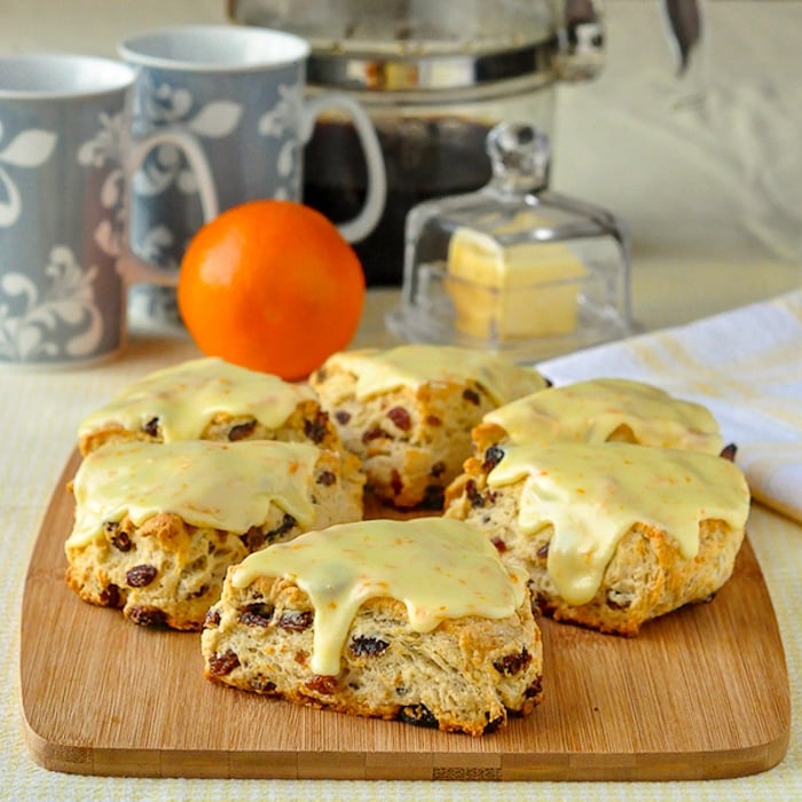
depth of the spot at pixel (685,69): 0.989 m
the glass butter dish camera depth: 0.921 m
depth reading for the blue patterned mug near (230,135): 0.935 m
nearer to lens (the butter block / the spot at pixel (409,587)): the spot at pixel (409,587)
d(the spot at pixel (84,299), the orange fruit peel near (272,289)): 0.083 m
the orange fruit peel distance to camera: 0.882 m
